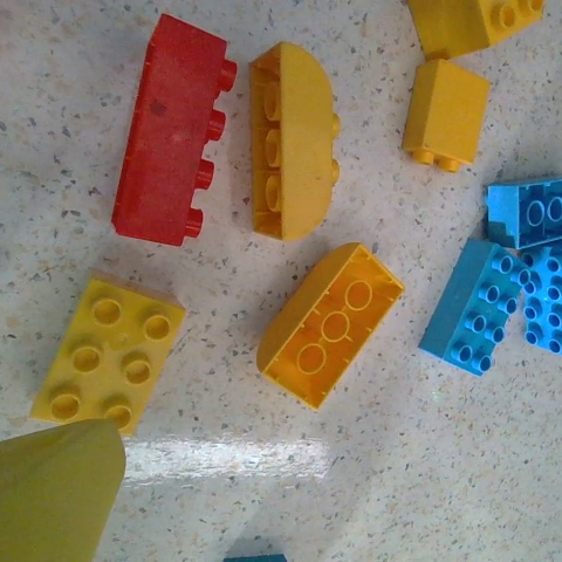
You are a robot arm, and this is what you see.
Prompt: Would the centre of the photo get closer to the red brick located at (173, 146) if the red brick located at (173, 146) were nudged slightly rightward?
a) yes
b) no
Response: a)

Prompt: If someone behind the camera can't find the orange-yellow rounded brick located at (329, 324), should I say check to the left or right of the red brick located at (173, 146)?
a) right
b) left
Response: a)

Prompt: Suppose a coordinate system puts the yellow square brick located at (107, 367) at a higher x than the orange-yellow rounded brick located at (329, 324). Toward which image side, right or left, does x increase?
a) left
b) right
Response: a)

Prompt: Viewing this photo on a small screen that starts at the top and scrolls down, which of the yellow square brick located at (107, 367) or the red brick located at (173, 146) comes into view last?
a) the red brick
b) the yellow square brick
Response: b)

